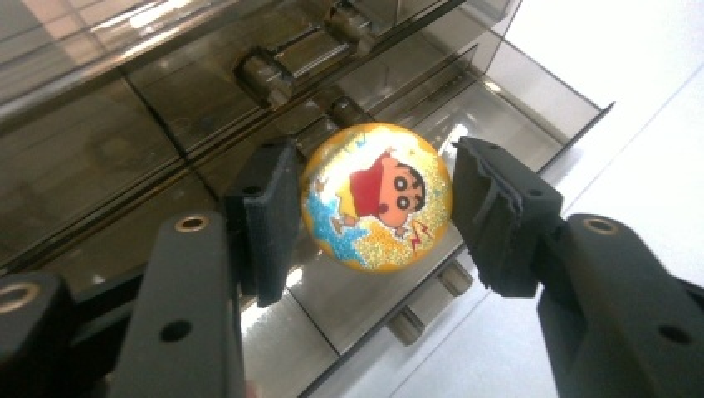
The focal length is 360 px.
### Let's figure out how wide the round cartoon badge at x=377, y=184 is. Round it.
4 centimetres

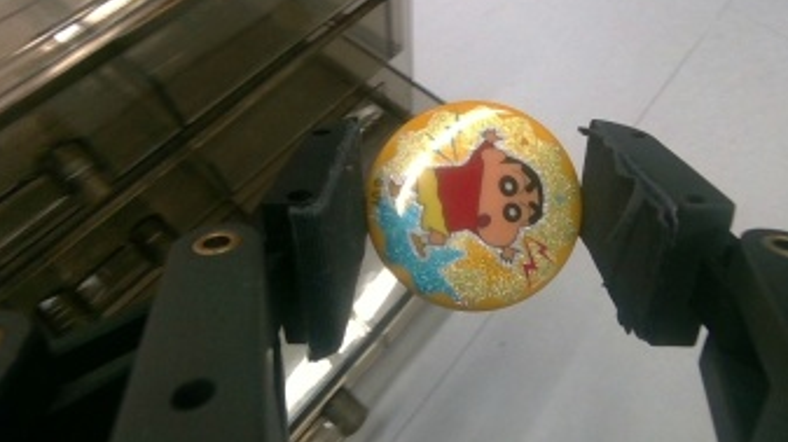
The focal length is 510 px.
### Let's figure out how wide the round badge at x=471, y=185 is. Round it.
4 centimetres

